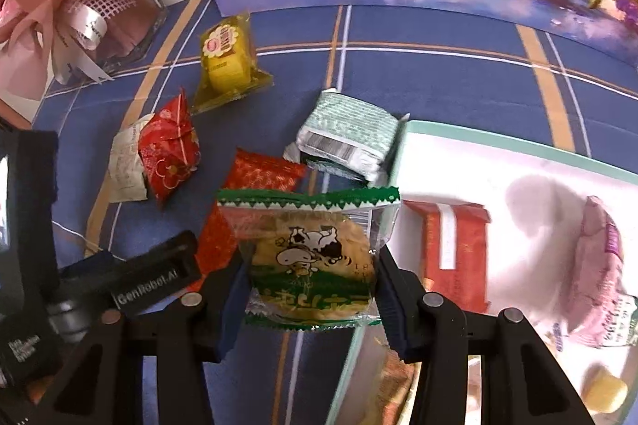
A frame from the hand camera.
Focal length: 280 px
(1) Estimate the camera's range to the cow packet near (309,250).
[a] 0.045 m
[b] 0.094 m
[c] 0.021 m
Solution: [b] 0.094 m
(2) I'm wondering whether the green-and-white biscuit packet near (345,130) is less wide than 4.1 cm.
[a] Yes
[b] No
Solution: [b] No
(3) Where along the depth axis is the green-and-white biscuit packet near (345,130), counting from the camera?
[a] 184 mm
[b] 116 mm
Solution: [a] 184 mm
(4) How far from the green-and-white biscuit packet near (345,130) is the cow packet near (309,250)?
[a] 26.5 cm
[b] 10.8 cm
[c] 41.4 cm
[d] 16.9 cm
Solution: [b] 10.8 cm
